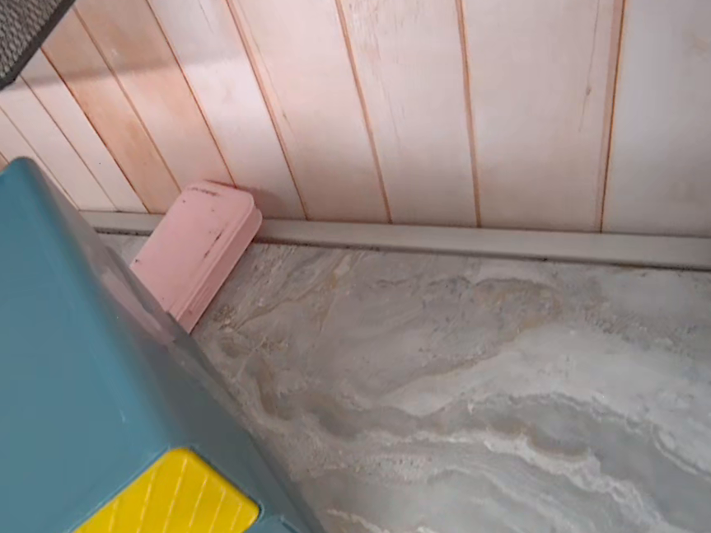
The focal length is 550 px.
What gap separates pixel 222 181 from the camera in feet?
1.792

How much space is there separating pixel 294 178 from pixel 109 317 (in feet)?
1.092

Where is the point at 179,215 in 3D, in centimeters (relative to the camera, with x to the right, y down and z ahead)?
(-17.3, -4.7, 51.8)

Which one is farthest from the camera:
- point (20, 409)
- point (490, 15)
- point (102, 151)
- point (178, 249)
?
point (102, 151)

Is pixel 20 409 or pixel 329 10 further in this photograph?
pixel 329 10

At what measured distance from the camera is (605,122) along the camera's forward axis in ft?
1.284

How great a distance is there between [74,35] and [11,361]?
0.375 m

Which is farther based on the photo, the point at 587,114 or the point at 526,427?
the point at 587,114

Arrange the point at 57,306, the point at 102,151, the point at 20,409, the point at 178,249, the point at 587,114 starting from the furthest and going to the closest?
the point at 102,151
the point at 178,249
the point at 587,114
the point at 57,306
the point at 20,409

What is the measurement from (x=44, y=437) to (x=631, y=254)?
0.381m

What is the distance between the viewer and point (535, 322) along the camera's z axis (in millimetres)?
401

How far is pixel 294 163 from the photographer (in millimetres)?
499

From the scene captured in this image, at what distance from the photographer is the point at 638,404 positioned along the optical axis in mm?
358

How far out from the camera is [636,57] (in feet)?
1.176

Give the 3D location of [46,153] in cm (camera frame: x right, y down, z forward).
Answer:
(-36.8, -12.9, 60.4)

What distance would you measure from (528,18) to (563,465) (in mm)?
237

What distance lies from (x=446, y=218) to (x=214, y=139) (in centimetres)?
21.6

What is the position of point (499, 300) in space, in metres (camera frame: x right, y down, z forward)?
(0.092, 0.023, 0.416)

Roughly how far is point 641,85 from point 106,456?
1.136 ft

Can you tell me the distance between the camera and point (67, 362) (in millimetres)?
183

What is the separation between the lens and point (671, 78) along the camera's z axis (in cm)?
36.2

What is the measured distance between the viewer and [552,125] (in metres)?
0.404
